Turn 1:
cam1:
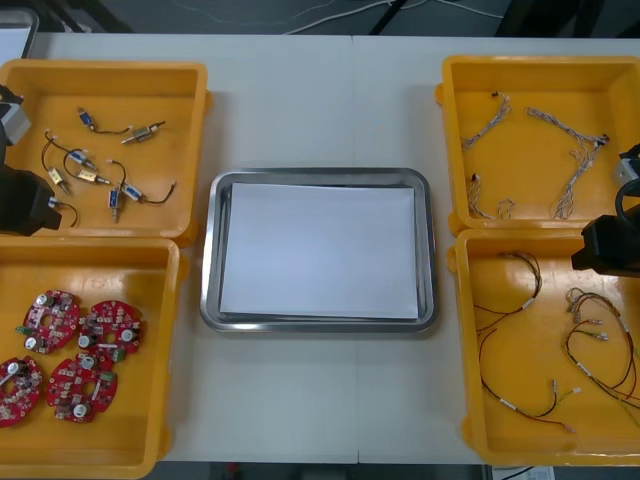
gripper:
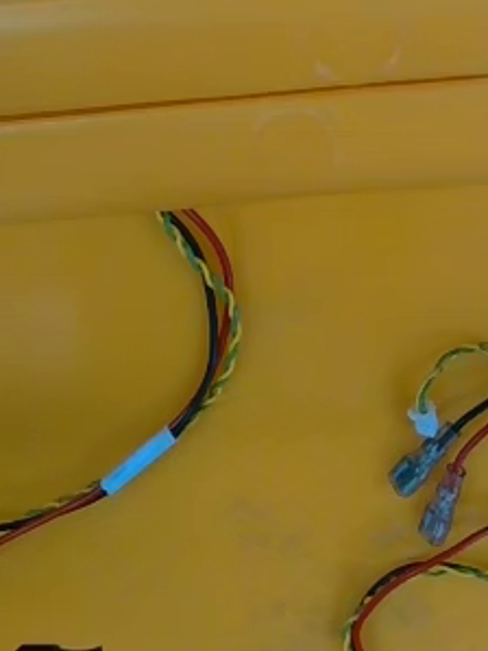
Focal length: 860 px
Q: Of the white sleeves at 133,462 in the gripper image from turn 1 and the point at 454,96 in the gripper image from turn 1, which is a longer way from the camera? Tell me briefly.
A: The white sleeves at 133,462 in the gripper image from turn 1 is further.
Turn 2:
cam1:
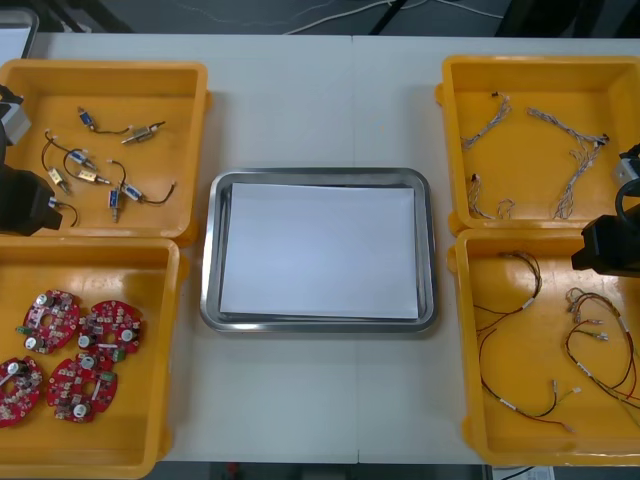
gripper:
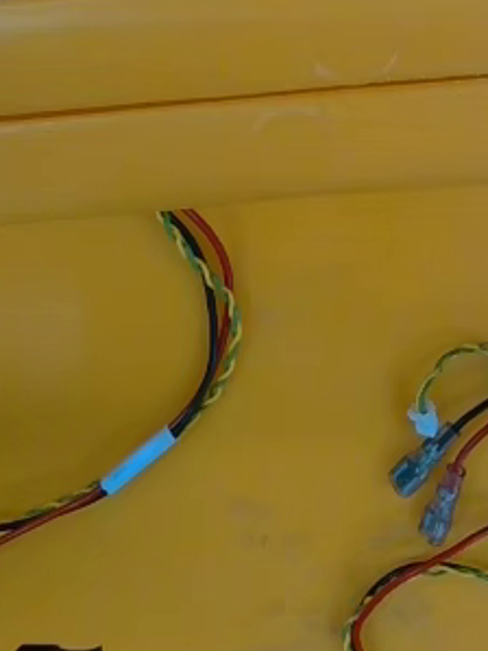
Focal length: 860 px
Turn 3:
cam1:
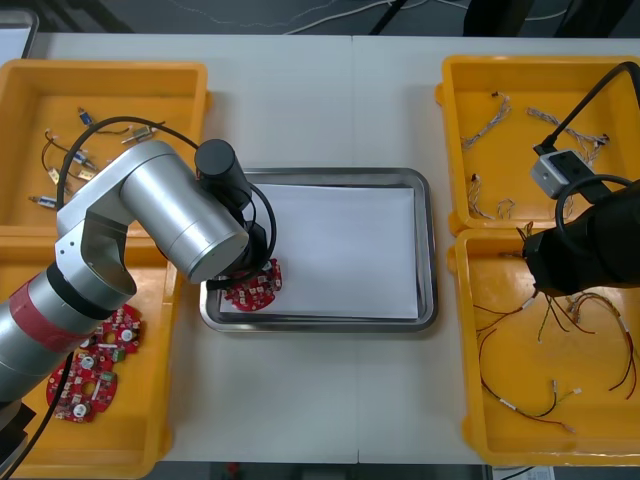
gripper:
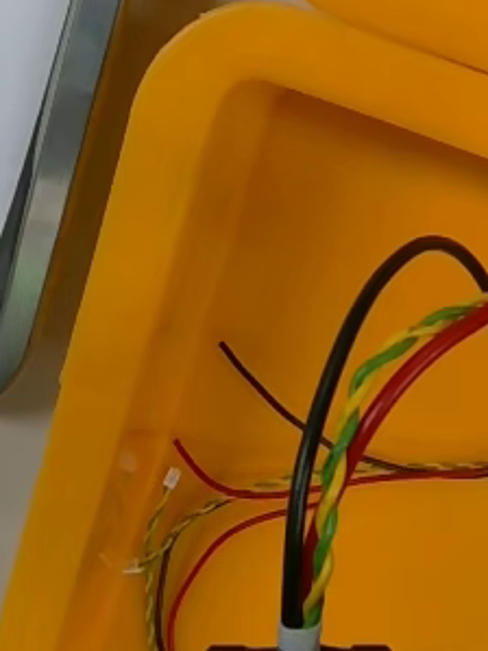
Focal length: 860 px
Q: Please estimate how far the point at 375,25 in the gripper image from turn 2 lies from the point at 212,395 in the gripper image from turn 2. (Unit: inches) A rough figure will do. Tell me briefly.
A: Best guess: 5 in.
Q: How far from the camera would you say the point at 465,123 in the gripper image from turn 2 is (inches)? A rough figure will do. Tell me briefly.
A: It's 4 in away.
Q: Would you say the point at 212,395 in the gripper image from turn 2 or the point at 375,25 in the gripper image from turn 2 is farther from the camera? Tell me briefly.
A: The point at 212,395 in the gripper image from turn 2 sits farther back.
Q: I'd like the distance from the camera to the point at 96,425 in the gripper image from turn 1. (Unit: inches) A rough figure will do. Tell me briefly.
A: The depth is 9 in.
